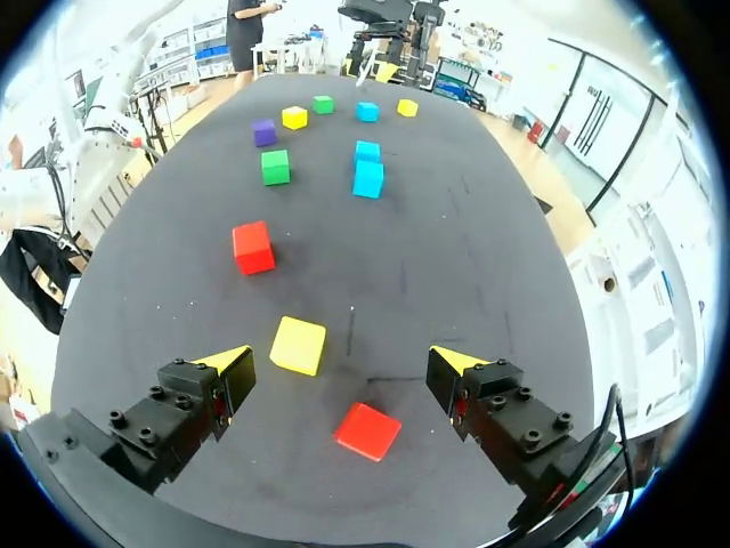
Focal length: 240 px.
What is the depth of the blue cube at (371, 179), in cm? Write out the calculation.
Actual span ≈ 3.2 cm
Edges: (354, 177), (384, 181)
Apparent span = sqrt((384 - 354)^2 + (181 - 177)^2) = 30 px
Depth = focal length * actual span / apparent span = 240 * 3.2 / 30 = 25.6 cm
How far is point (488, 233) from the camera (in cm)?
26.6
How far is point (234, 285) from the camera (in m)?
0.191
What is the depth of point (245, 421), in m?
0.135
